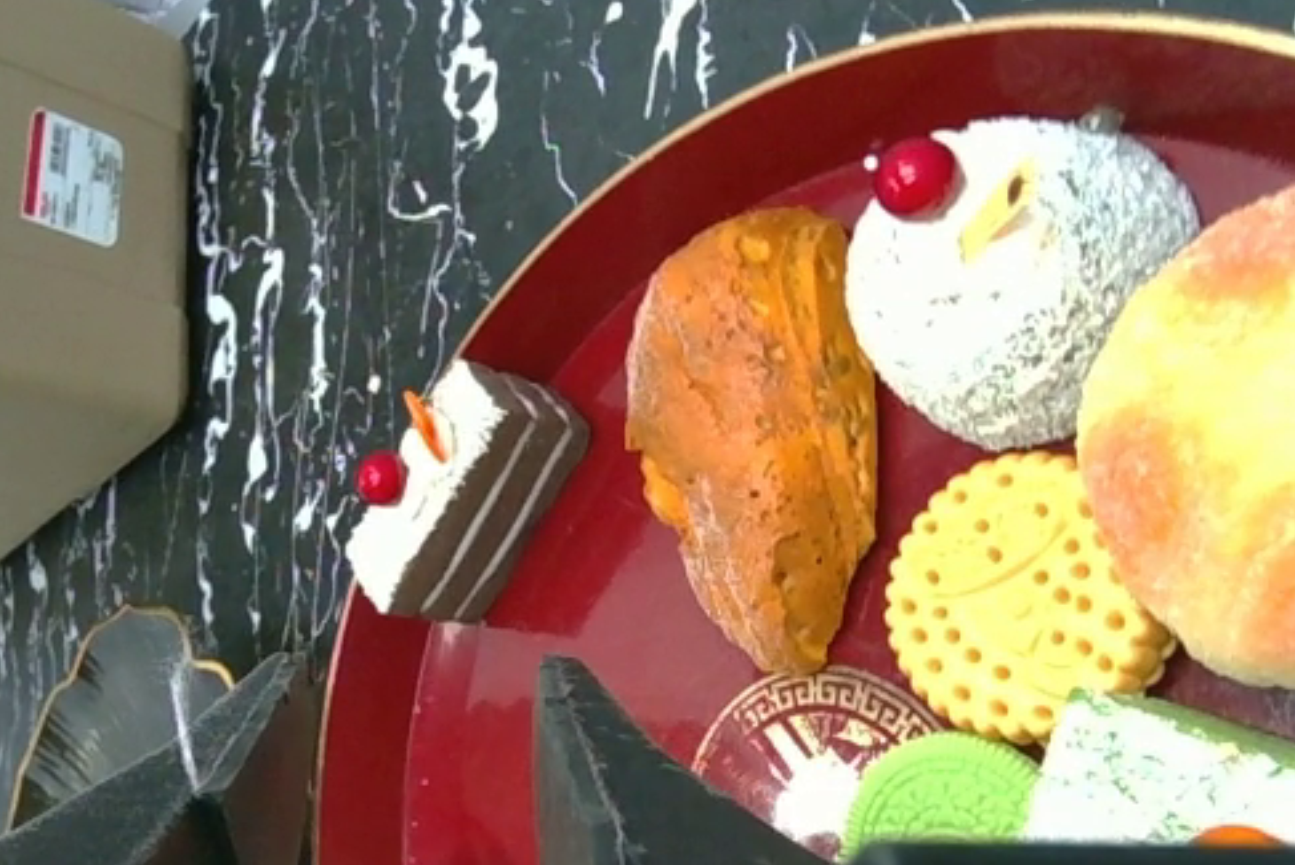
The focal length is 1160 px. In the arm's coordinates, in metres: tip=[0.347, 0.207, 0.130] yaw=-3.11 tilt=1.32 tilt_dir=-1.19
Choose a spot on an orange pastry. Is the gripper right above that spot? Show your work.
Orange pastry: pixel (745, 363)
Where the gripper would land: (904, 736)
Error right in the picture: about -0.013 m
Error up in the picture: about 0.074 m
Picture right, in the arm's axes = (cos(yaw), sin(yaw)) = (cos(-3.11), sin(-3.11)) = (-1.000, -0.032)
Picture up, in the arm's axes = (-sin(yaw), cos(yaw)) = (0.032, -1.000)
Move = error right * picture right + error up * picture up = -0.013 * (-1.000, -0.032) + 0.074 * (0.032, -1.000) = (0.015, -0.074) m
Goal = tip + move = (0.347, 0.207) + (0.015, -0.074) = (0.362, 0.133) m
Distance to move = sqrt(0.015^2 + (-0.074)^2) = 0.076 m
Lined up (within 0.02 m)? 0.076 >= 0.02, so no
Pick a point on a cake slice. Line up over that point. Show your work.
Cake slice: pixel (464, 493)
Where the gripper would land: (904, 736)
Error right in the picture: about -0.092 m
Error up in the picture: about 0.066 m
Picture right, in the arm's axes = (cos(yaw), sin(yaw)) = (cos(-3.11), sin(-3.11)) = (-1.000, -0.032)
Picture up, in the arm's axes = (-sin(yaw), cos(yaw)) = (0.032, -1.000)
Move = error right * picture right + error up * picture up = -0.092 * (-1.000, -0.032) + 0.066 * (0.032, -1.000) = (0.094, -0.063) m
Goal = tip + move = (0.347, 0.207) + (0.094, -0.063) = (0.441, 0.144) m
Distance to move = sqrt(0.094^2 + (-0.063)^2) = 0.113 m
Lined up before the move (within 0.02 m)? 0.113 >= 0.02, so no
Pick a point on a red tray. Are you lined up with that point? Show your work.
Red tray: pixel (1261, 107)
Where the gripper would land: (904, 736)
Error right in the picture: about 0.080 m
Error up in the picture: about 0.082 m
Picture right, in the arm's axes = (cos(yaw), sin(yaw)) = (cos(-3.11), sin(-3.11)) = (-1.000, -0.032)
Picture up, in the arm's axes = (-sin(yaw), cos(yaw)) = (0.032, -1.000)
Move = error right * picture right + error up * picture up = 0.080 * (-1.000, -0.032) + 0.082 * (0.032, -1.000) = (-0.077, -0.085) m
Goal = tip + move = (0.347, 0.207) + (-0.077, -0.085) = (0.270, 0.122) m
Distance to move = sqrt((-0.077)^2 + (-0.085)^2) = 0.115 m
Lined up (within 0.02 m)? 0.115 >= 0.02, so no
